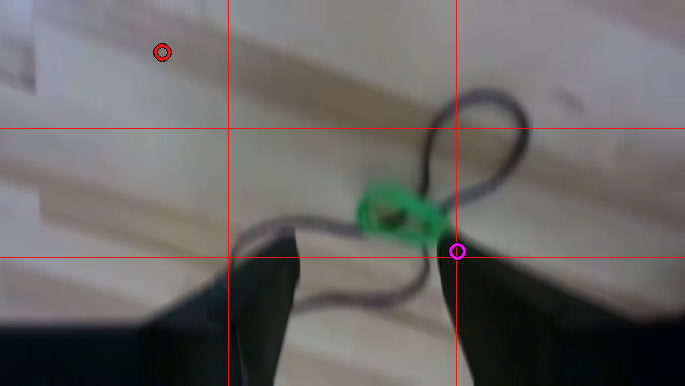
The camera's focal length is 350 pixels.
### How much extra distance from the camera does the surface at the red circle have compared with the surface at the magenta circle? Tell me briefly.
About 3.1 centimetres further away.

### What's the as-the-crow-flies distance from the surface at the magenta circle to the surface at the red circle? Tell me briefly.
About 11.8 centimetres, straight-line.

